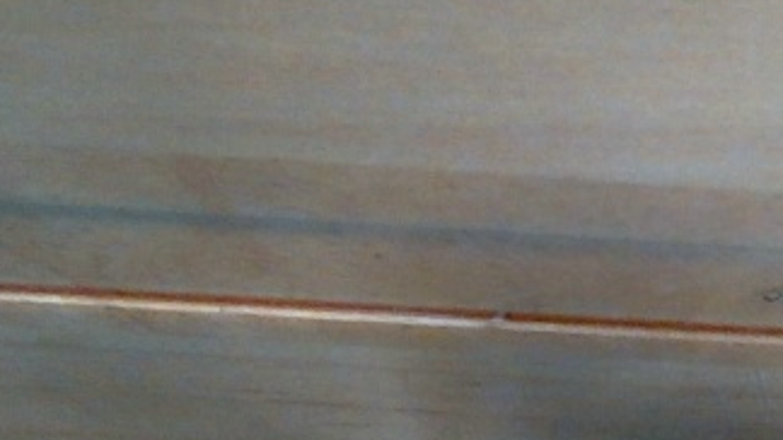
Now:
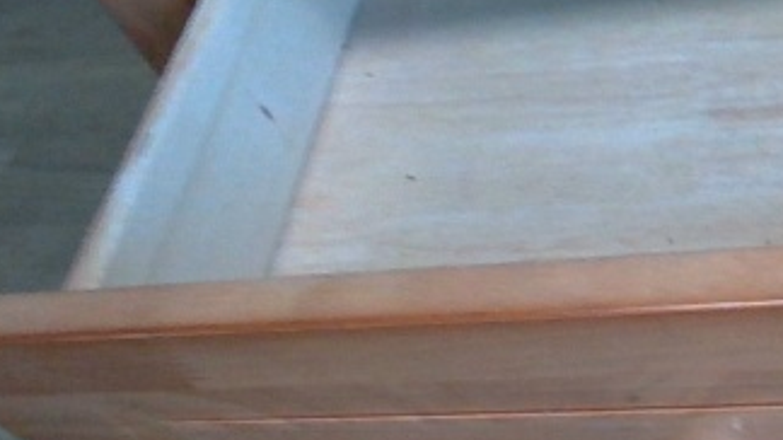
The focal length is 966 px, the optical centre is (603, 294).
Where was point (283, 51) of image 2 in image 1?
out of view
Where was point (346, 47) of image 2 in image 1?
out of view
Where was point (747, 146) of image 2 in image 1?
out of view
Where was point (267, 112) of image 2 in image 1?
out of view
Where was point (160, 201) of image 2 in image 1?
out of view
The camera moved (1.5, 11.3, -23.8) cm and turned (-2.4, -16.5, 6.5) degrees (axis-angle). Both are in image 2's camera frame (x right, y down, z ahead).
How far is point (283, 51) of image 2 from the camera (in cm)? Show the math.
Match in image 1: out of view, so can't triangulate
Estimated depth ≈ 36.9 cm
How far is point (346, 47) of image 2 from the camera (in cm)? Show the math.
Match in image 1: out of view, so can't triangulate
Estimated depth ≈ 41.6 cm
